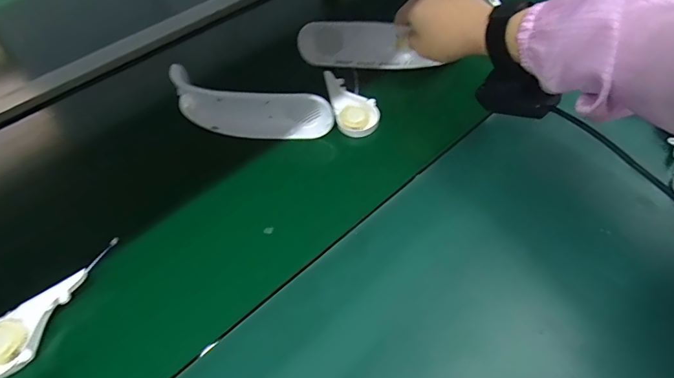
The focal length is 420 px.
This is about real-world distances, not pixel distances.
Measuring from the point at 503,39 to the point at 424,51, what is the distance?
101mm

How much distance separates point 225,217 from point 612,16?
386mm

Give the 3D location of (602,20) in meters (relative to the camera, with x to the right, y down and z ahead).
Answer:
(0.185, -0.118, 0.293)

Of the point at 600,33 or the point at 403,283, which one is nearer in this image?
the point at 600,33

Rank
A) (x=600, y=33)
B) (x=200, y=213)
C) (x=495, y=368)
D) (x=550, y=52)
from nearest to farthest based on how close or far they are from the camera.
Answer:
(x=600, y=33)
(x=550, y=52)
(x=495, y=368)
(x=200, y=213)

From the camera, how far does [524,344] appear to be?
40.1 centimetres

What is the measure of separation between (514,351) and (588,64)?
0.864ft

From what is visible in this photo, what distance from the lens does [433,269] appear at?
441 millimetres

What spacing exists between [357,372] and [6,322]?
31.2cm

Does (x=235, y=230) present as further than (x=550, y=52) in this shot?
Yes

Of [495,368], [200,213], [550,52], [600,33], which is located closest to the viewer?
[600,33]

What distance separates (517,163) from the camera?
0.433 m

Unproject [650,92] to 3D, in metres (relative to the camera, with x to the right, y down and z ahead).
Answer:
(0.213, -0.066, 0.288)

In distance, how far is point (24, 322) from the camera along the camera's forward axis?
337 mm

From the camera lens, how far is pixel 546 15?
325 millimetres

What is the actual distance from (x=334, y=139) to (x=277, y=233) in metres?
0.123

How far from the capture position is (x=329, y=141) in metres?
0.475

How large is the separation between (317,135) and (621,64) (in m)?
0.274

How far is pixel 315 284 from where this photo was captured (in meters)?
0.461

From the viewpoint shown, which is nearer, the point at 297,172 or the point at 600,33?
the point at 600,33

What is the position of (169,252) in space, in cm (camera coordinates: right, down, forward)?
(-17.3, 6.5, 43.5)

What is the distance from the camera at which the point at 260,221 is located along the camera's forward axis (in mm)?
469

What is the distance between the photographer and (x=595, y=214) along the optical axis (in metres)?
0.399
